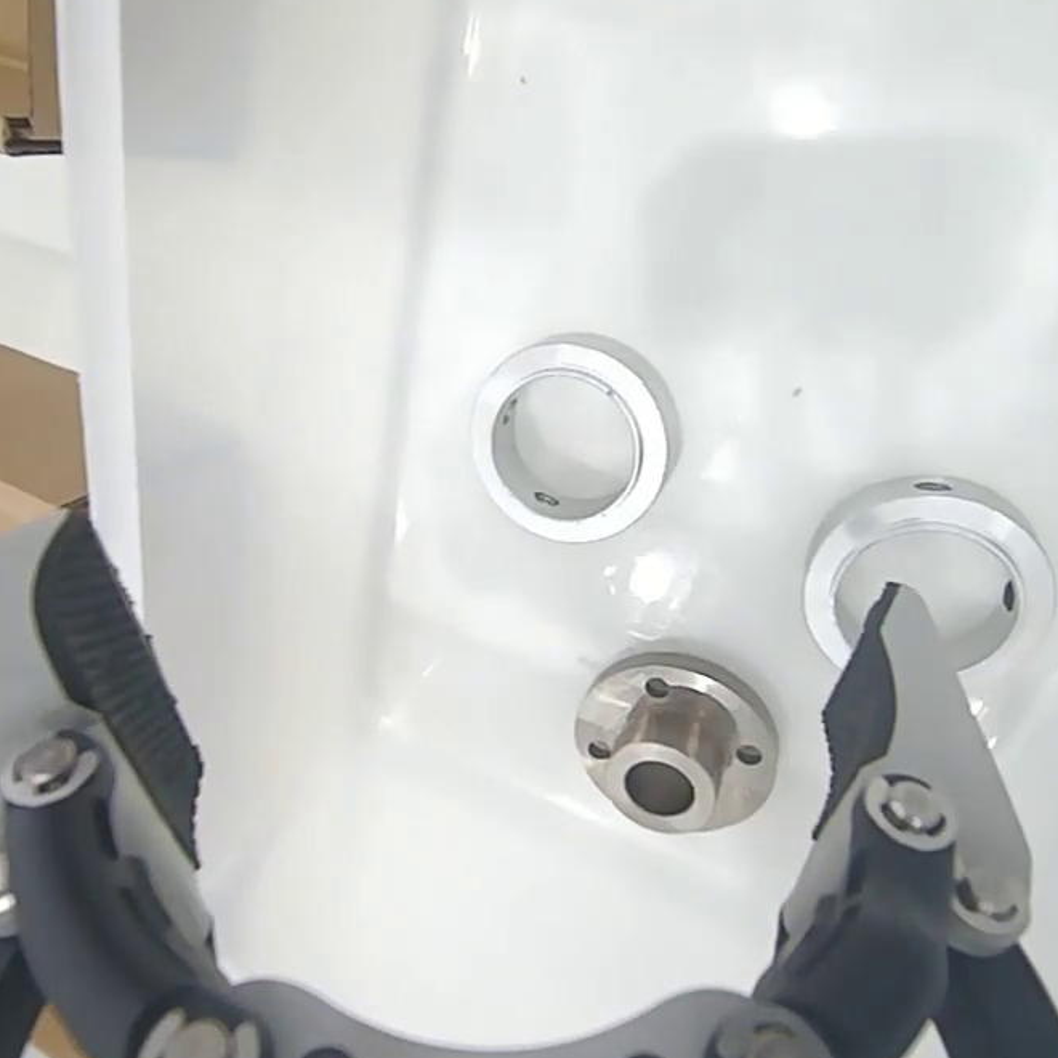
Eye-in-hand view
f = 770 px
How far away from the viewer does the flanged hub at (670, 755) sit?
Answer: About 19.2 centimetres from the camera.
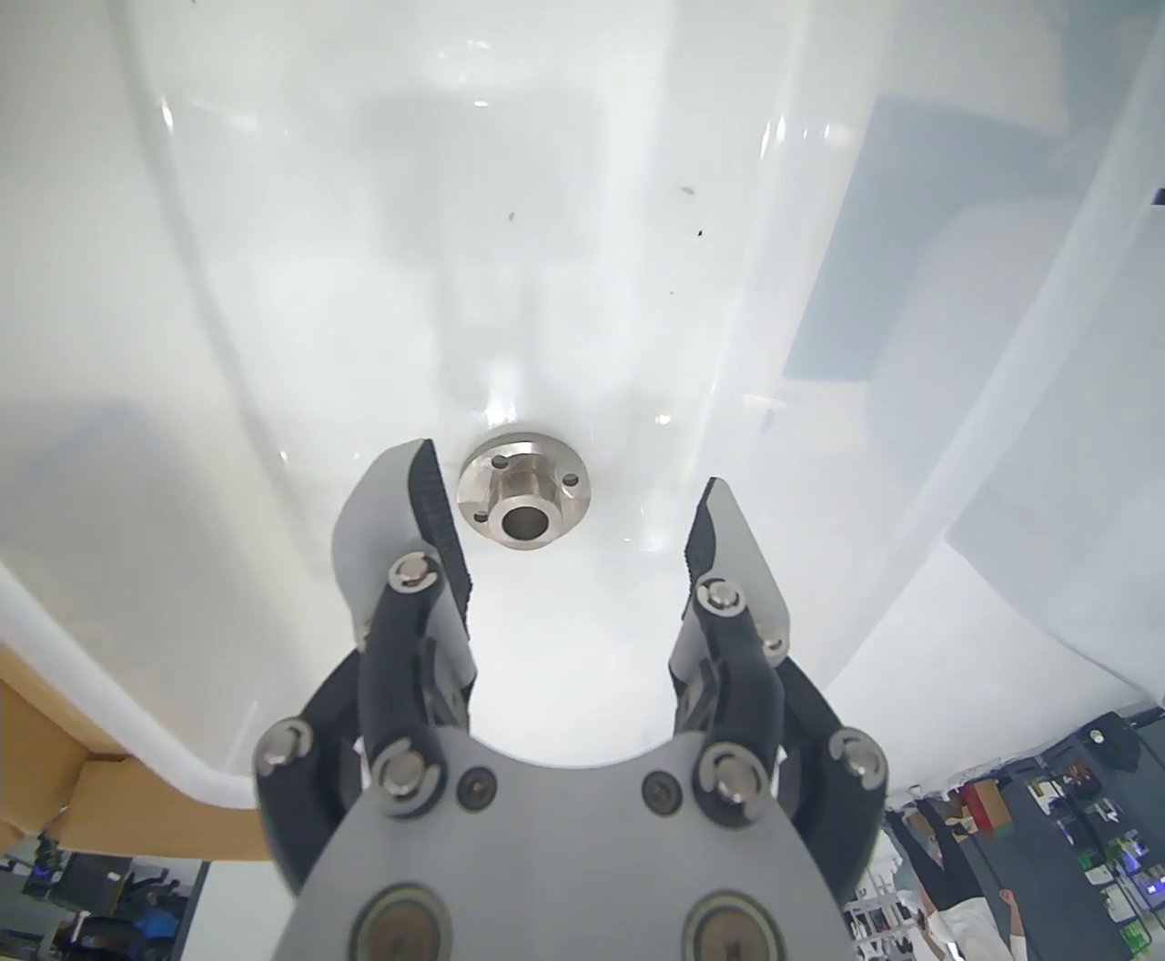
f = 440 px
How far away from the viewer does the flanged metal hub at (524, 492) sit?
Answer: About 16.3 centimetres from the camera.
